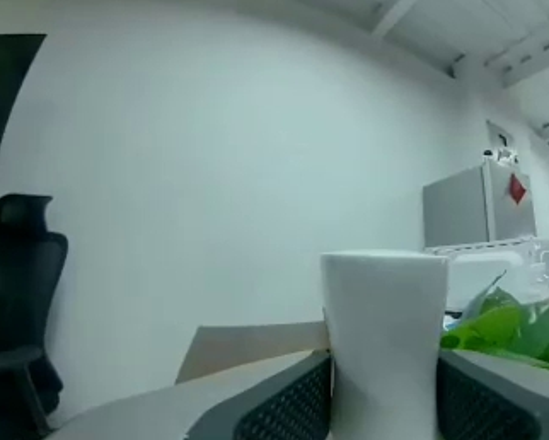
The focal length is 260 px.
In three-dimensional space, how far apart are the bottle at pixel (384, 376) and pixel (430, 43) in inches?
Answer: Roughly 99.8 in
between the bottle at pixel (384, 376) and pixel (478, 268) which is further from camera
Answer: Pixel (478, 268)
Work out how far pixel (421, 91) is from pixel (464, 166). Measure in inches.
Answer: Roughly 27.2 in
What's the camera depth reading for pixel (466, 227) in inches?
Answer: Roughly 42.3 in
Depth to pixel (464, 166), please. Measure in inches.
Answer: Roughly 62.4 in
